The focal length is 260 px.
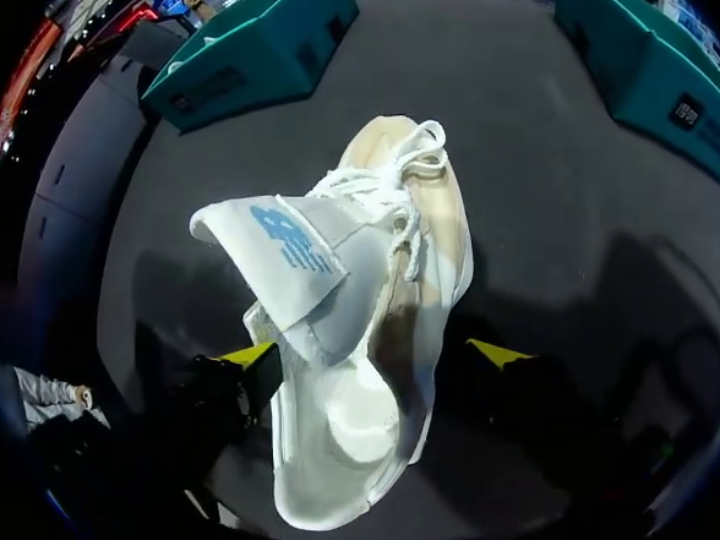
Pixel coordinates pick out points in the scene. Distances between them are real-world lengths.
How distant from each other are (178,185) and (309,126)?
11.01 inches

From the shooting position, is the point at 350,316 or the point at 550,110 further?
the point at 550,110

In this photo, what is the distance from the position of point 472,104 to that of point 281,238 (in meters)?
0.262

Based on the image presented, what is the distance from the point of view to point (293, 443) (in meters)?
0.120

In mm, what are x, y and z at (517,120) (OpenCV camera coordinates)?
(159, -150, 196)

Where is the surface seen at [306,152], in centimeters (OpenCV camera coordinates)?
(-6.2, -13.2, 26.9)

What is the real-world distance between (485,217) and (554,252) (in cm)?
6.7

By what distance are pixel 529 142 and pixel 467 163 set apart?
0.073m

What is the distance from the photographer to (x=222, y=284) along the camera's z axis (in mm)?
273

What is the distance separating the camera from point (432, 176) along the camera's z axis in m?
0.124

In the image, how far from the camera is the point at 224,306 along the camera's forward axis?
26.6 centimetres

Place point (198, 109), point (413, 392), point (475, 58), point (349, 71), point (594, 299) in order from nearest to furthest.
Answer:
1. point (413, 392)
2. point (594, 299)
3. point (475, 58)
4. point (349, 71)
5. point (198, 109)

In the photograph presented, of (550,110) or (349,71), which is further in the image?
(349,71)

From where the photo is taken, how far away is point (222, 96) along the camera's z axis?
0.303 metres

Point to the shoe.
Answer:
(380, 450)

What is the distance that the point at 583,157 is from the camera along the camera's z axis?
0.544 ft

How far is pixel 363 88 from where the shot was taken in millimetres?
266

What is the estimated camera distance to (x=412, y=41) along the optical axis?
263mm
